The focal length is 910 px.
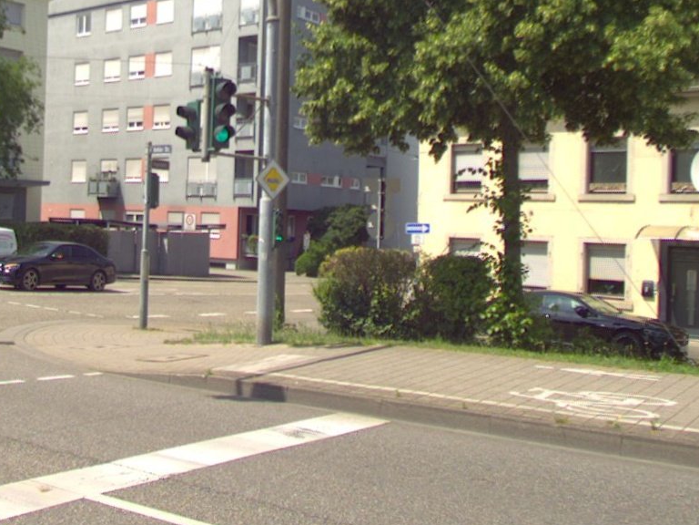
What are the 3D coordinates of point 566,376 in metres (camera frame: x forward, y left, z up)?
(9.95, -2.13, -1.11)

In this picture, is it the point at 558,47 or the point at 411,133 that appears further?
the point at 411,133

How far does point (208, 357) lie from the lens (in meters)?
11.6

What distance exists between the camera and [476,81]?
15.9 m

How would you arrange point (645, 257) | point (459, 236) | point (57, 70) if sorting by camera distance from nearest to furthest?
point (645, 257) → point (459, 236) → point (57, 70)

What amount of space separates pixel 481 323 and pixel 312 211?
45925 mm

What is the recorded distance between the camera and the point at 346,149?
17445 millimetres

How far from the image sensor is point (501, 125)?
66.8 ft

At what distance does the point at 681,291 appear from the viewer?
25.8m

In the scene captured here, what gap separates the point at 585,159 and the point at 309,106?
1235 centimetres

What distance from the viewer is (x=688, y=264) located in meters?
25.7

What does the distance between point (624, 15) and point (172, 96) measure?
4962cm

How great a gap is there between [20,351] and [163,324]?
7.57 m

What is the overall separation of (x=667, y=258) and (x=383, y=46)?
1249cm

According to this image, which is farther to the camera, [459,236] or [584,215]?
[459,236]

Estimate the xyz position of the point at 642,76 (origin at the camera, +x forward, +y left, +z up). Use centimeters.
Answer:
(1441, -421, 270)

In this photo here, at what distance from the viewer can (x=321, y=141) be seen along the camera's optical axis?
55.5 feet

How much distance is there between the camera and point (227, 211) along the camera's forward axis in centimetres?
5909

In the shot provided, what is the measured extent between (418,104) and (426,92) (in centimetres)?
65

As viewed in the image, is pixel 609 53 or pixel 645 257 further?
pixel 645 257

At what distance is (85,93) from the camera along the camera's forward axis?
65.9 meters

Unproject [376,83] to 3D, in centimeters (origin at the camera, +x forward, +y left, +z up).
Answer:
(1631, -43, 308)

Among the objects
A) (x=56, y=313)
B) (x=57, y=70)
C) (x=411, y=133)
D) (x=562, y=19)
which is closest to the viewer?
(x=562, y=19)
